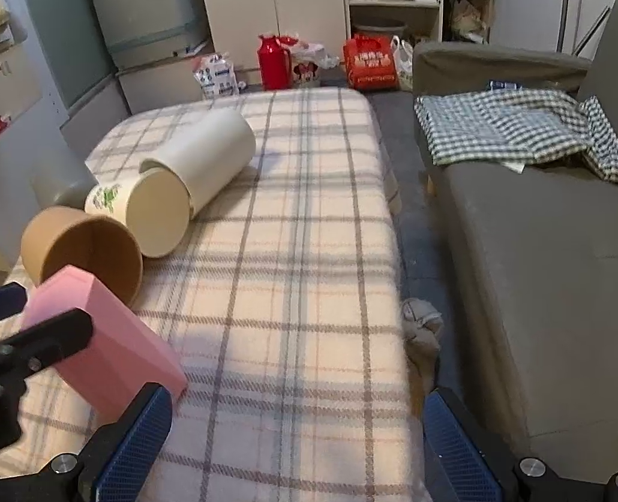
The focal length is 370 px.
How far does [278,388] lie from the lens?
0.21 m

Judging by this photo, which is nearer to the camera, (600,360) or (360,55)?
(600,360)

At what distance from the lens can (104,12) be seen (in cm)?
143.5

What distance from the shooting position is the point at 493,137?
0.73m

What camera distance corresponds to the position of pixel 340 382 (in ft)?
0.70

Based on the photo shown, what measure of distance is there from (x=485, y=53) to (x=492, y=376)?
85.3cm

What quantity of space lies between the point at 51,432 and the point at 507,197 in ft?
2.44

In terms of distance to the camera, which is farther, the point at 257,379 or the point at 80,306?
the point at 257,379

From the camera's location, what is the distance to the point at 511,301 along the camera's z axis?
479 mm

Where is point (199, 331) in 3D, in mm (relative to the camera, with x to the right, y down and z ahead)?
(-77, 56, 249)

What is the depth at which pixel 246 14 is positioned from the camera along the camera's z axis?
158.8 centimetres

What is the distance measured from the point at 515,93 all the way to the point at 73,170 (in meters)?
0.95

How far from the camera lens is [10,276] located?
1.019 ft

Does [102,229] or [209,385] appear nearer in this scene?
[209,385]

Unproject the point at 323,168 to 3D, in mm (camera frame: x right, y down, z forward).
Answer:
(15, -83, 365)

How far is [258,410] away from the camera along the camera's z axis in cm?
20.5

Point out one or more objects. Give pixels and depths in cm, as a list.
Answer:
- grey sofa (600,259): 50.1 cm
- checked cloth (521,125): 72.2 cm
- pink cup (102,343): 15.1 cm

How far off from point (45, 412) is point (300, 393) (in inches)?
7.74
